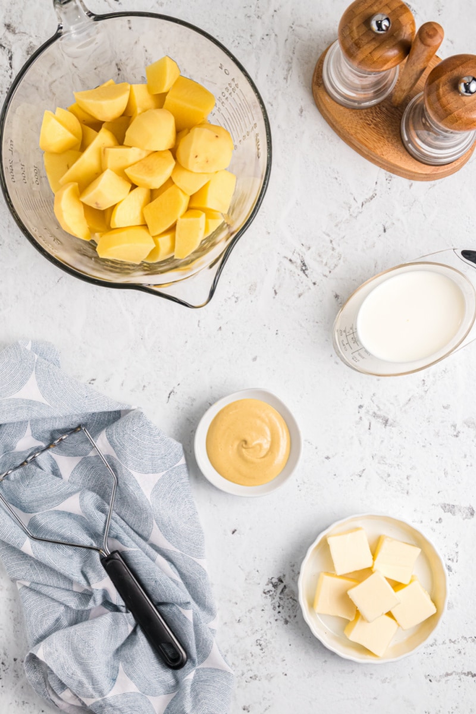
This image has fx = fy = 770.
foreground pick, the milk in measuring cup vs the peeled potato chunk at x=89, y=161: peeled potato chunk
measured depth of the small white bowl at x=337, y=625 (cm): 64.5
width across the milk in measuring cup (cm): 9.1
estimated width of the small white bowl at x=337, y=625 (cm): 12.5
